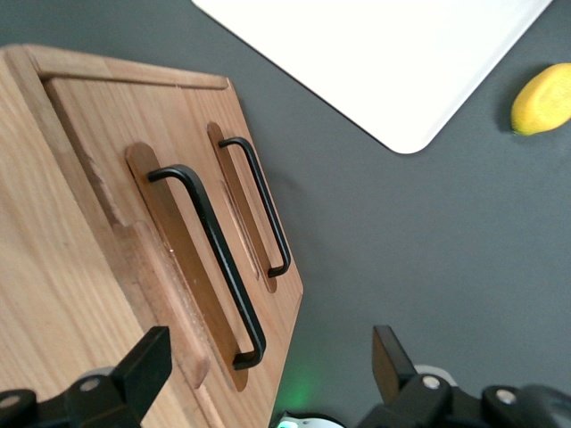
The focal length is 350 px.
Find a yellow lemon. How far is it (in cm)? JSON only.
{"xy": [542, 106], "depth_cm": 38.2}
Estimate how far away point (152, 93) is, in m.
0.272
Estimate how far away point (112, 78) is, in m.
0.231
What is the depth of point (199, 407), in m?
0.228
